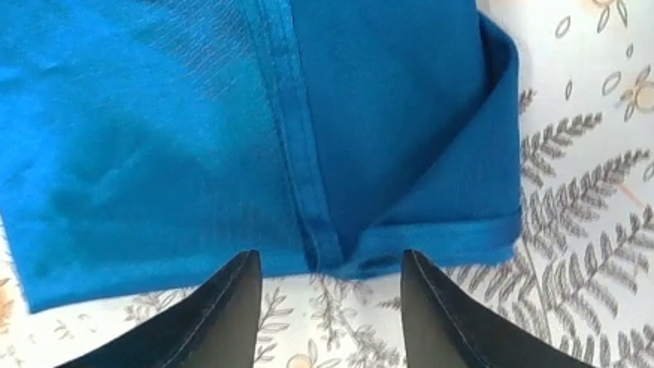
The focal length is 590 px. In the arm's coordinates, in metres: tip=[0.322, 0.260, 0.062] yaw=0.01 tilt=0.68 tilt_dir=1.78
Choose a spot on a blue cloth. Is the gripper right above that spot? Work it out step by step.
Blue cloth: at (226, 48)
Where the gripper would land: (347, 231)
Offset right in the image ≈ -0.040 m
Offset up in the image ≈ 0.054 m
Image right, in the arm's axes = (cos(yaw), sin(yaw)) = (cos(0.01), sin(0.01)) = (1.000, 0.010)
Image up, in the arm's axes = (-sin(yaw), cos(yaw)) = (-0.010, 1.000)
Move = offset right × image right + offset up × image up = -0.040 × (1.000, 0.010) + 0.054 × (-0.010, 1.000) = (-0.041, 0.054) m
Target = tip + move = (0.322, 0.260) + (-0.041, 0.054) = (0.281, 0.314) m
Distance to move = √((-0.041)² + 0.054²) = 0.068 m
Lined up (within 0.02 m)? 0.068 ≥ 0.02, so no
